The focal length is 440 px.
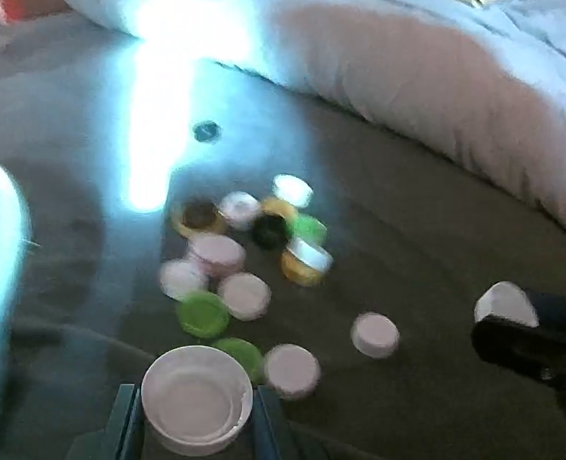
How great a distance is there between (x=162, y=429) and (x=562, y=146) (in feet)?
1.54

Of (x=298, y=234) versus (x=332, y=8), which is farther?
(x=332, y=8)

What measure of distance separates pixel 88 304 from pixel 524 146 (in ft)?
1.46

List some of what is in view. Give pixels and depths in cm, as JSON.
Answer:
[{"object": "single dark cap", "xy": [204, 130], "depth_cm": 47.7}, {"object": "white bottle cap", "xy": [197, 399], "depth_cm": 11.1}]

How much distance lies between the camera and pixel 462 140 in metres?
0.47

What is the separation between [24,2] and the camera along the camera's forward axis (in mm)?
1284

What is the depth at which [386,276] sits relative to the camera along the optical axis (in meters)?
0.34

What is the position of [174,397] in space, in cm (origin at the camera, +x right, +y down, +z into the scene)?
(-2.8, 4.5, 11.0)

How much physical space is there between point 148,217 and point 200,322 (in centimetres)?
13.1

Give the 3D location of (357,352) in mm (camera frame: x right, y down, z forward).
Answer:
(51, 79, 284)

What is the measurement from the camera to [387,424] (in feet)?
0.80

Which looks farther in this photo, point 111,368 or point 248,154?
point 248,154

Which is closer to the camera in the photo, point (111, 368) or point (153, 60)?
point (111, 368)

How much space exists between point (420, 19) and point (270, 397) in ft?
2.32

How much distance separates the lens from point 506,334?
0.504ft

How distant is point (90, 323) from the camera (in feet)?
0.90

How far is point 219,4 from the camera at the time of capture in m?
0.66

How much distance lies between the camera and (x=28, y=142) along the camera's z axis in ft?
1.51
